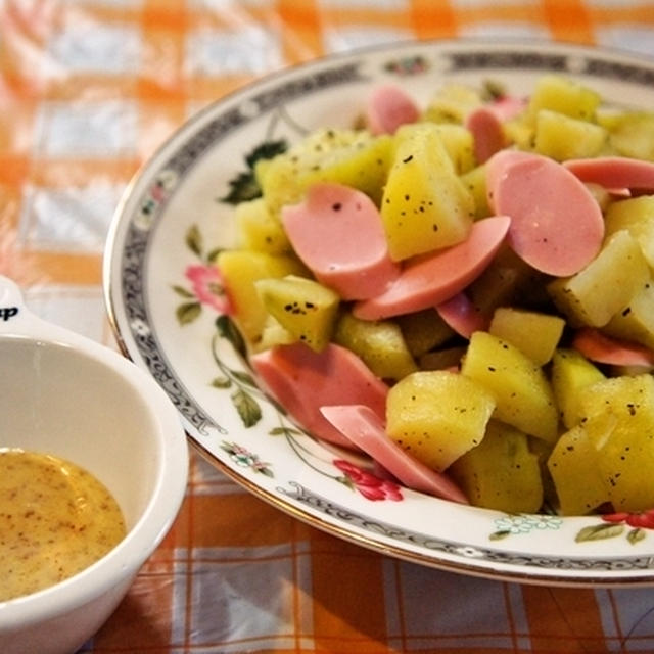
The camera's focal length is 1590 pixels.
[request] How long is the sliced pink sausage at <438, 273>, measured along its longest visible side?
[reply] 1.9 inches
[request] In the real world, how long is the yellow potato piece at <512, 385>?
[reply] 1.4 inches
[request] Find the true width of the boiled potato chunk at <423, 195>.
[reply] 1.0 inches
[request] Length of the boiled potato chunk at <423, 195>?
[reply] 1.4 inches
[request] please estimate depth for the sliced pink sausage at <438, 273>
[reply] 17.4 inches
